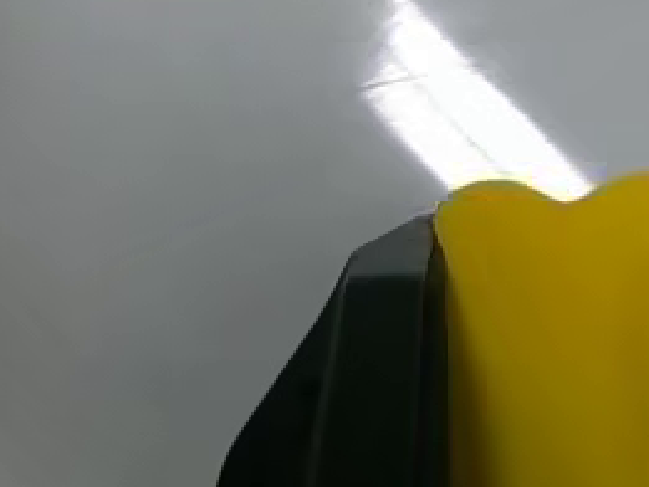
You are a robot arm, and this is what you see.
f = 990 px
distance from camera to the spot at pixel <389, 401> (centimetres)? Leave out the unit. Answer: 6.8
How far apart, point to point, are the spot at pixel <304, 115> and the spot at pixel <506, 309> (centimetres)? Leave out the unit. Answer: 8.0
What's the 3D distance the spot at pixel <389, 401> to the spot at pixel <510, 403> (centimetres)? Leave out the unit. Answer: 2.1
